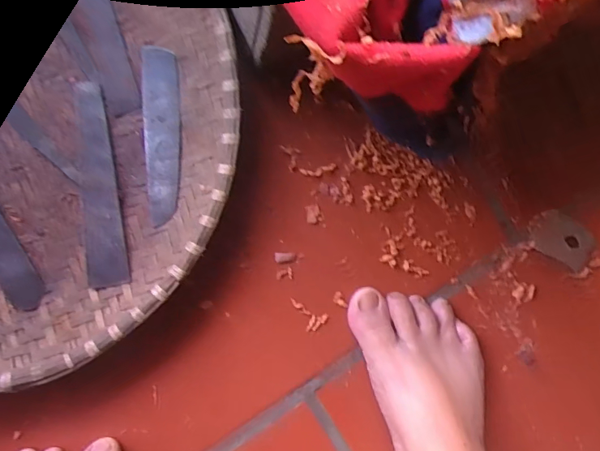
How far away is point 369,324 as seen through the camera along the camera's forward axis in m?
0.31

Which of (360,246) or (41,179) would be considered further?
(360,246)

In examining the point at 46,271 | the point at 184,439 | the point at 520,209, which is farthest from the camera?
the point at 520,209

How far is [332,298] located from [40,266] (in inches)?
7.41

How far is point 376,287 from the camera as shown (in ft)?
1.07

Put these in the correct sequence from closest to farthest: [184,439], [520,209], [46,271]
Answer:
[46,271]
[184,439]
[520,209]

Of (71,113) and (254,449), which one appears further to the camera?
(254,449)

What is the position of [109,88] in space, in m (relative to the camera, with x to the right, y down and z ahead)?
(-0.119, -0.086, 0.286)

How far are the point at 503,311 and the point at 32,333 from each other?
324 mm

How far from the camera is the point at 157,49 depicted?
0.29 meters

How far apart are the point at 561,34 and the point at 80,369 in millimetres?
393

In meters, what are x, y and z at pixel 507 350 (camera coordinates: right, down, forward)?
(0.158, 0.095, 0.349)

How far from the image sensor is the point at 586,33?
334 mm

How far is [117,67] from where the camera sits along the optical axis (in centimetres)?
28.5

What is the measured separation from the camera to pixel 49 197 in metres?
0.28

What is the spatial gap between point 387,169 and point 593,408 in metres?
0.26

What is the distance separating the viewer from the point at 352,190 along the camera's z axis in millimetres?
322

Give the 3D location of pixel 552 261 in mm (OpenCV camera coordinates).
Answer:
(192, 27, 349)

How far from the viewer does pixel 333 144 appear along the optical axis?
318 millimetres

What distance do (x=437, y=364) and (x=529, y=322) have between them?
94mm

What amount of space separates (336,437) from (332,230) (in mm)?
151

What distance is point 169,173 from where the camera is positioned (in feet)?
0.96

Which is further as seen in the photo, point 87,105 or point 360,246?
point 360,246
